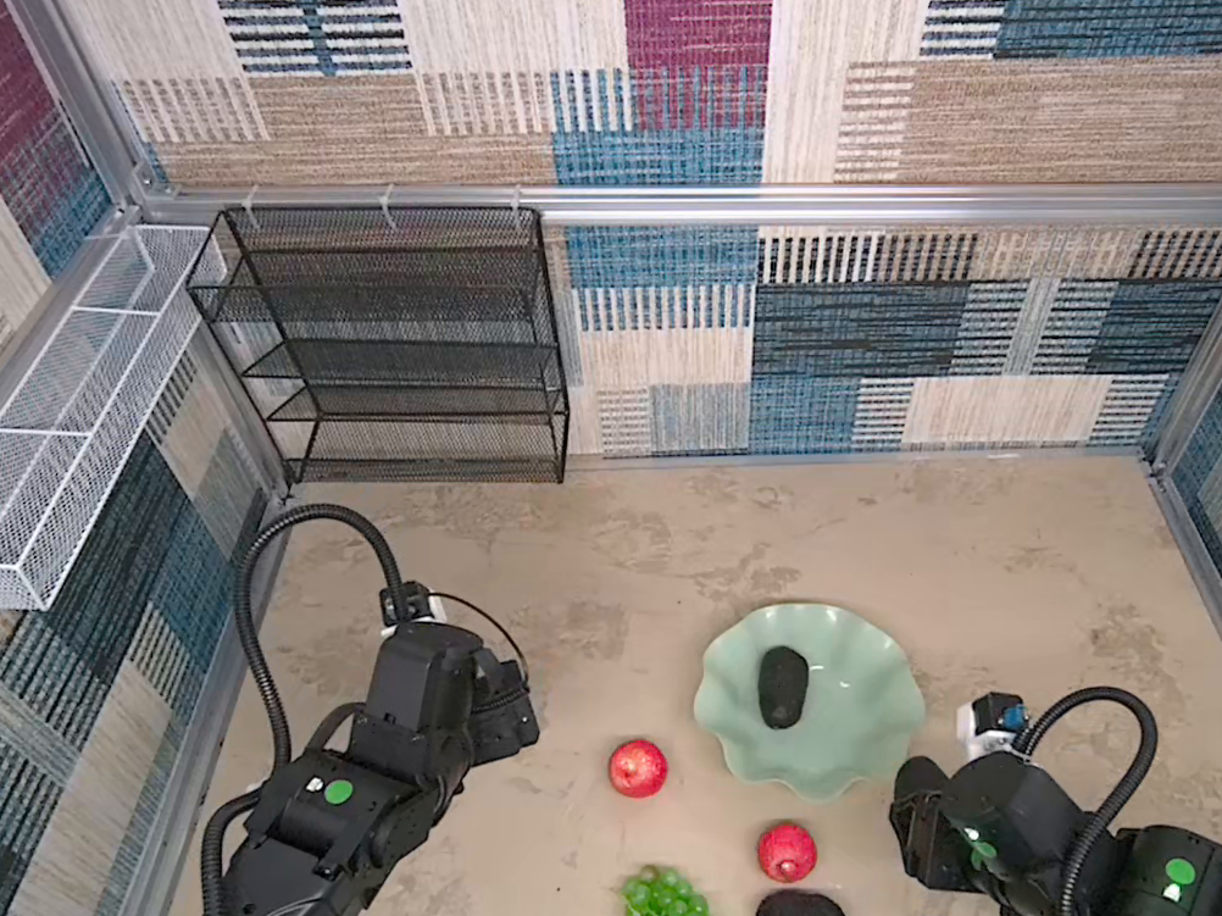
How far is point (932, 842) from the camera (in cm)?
67.4
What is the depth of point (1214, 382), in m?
1.155
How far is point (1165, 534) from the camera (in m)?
1.153
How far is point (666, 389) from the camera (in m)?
1.192
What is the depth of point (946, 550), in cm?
113.8
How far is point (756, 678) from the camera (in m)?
0.991
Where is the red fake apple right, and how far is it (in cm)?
(788, 853), 84.4 cm
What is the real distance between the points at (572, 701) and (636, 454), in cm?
38.5
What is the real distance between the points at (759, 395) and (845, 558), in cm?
24.3
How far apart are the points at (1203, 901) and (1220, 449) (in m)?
0.808
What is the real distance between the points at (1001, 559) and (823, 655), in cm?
28.5
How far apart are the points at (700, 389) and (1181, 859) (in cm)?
80.7
